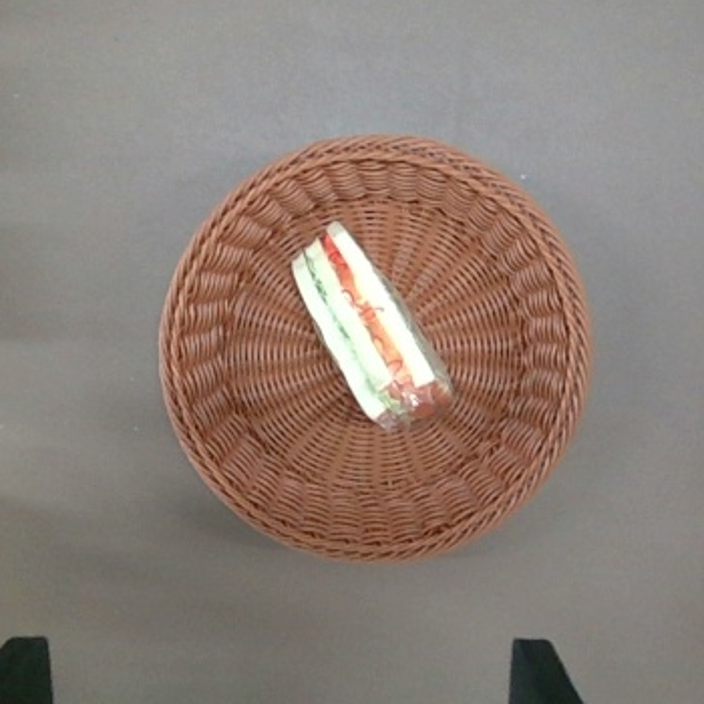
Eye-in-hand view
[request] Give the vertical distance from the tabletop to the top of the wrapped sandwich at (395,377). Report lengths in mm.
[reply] 130
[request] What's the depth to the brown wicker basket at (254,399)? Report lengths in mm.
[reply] 582
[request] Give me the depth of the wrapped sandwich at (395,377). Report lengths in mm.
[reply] 464
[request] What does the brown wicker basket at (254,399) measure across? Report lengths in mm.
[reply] 290
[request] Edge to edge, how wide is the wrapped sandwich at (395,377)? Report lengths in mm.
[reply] 54
